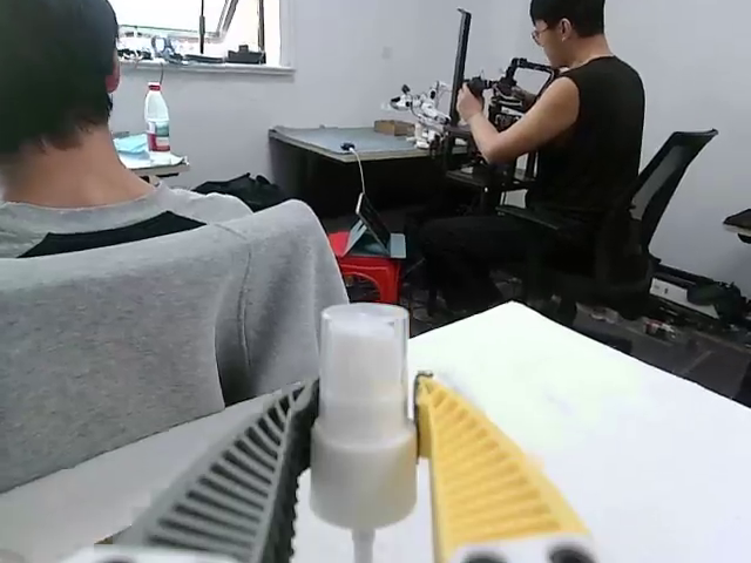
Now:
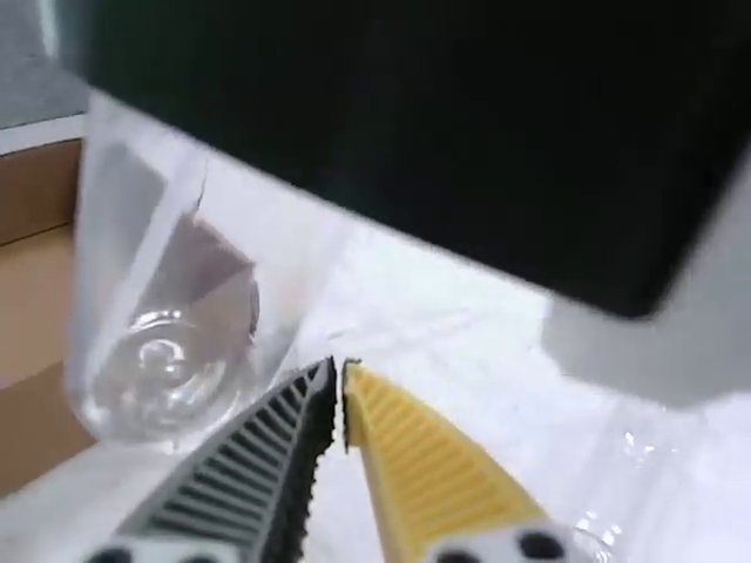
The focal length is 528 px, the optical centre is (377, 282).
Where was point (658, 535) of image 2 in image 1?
out of view
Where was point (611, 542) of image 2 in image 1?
out of view
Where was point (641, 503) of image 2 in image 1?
out of view
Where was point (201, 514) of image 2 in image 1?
on the gripper
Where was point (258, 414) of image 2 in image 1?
on the gripper
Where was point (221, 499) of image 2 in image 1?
on the gripper
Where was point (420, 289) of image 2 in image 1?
out of view
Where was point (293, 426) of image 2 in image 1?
on the gripper
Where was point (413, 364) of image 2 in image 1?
out of view
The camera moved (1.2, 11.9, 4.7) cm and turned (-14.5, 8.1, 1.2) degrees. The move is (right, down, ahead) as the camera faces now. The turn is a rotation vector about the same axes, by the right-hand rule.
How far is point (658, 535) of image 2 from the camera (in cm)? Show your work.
Same point in image 1: out of view, so can't triangulate
Estimated depth ~ 22.4 cm
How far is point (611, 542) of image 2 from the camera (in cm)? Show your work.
Same point in image 1: out of view, so can't triangulate
Estimated depth ~ 22.0 cm
